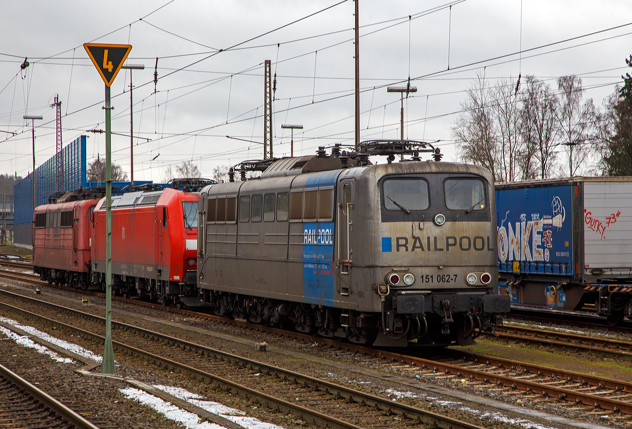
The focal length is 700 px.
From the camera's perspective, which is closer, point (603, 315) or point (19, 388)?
point (19, 388)

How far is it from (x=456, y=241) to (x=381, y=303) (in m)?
1.73

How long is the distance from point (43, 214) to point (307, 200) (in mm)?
25718

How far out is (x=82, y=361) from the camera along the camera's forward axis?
41.0 ft

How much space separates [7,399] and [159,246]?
12486 mm

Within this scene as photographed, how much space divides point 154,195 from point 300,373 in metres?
13.9

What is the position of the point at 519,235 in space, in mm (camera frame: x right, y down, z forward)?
(5492, 563, 18953)

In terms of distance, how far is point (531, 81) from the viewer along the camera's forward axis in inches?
1793

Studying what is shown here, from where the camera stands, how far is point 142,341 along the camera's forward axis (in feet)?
50.8

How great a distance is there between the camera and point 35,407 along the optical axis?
9.12m

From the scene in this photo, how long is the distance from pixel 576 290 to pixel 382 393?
9.48m

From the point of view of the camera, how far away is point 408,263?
11.9 m

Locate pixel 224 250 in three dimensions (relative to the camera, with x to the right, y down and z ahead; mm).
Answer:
(-2278, 899, 17469)

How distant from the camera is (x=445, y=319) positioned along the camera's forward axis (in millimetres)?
11680

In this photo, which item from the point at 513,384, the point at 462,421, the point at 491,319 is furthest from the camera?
the point at 491,319

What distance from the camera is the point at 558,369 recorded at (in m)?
10.4

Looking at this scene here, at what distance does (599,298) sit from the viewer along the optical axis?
644 inches

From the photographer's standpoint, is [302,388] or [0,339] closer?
[302,388]

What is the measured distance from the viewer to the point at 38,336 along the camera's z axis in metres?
16.1

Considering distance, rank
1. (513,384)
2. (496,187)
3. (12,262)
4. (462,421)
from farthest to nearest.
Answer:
(12,262) → (496,187) → (513,384) → (462,421)

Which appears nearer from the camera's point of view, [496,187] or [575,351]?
[575,351]

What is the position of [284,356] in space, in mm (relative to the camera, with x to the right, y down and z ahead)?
(-577, 2613, 12898)

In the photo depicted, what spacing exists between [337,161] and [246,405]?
6.30m
